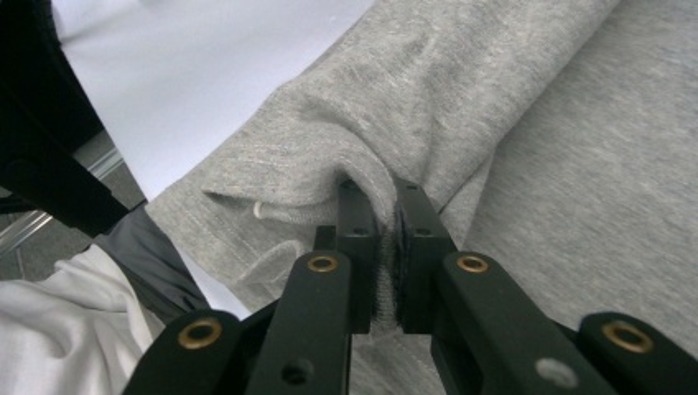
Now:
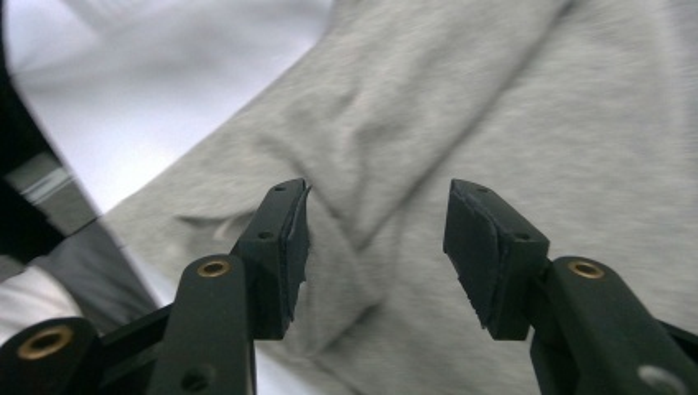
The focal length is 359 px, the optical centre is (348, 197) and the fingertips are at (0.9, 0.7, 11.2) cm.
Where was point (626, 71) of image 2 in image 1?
out of view
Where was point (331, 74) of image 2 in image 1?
[396, 22]
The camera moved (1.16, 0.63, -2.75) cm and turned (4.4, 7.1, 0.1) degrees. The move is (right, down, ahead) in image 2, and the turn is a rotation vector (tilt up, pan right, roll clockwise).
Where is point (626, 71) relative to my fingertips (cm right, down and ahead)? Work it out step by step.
Same point in image 1: out of view, so can't triangulate
Estimated depth ≈ 19.0 cm
Right of the camera ≈ 14.9 cm
Down from the camera ≈ -6.7 cm
Offset = (right, down, depth) - fingertips = (14.9, -6.7, 19.0) - (0.9, 0.7, 11.2) = (14.0, -7.4, 7.8) cm
Between the fingers? no
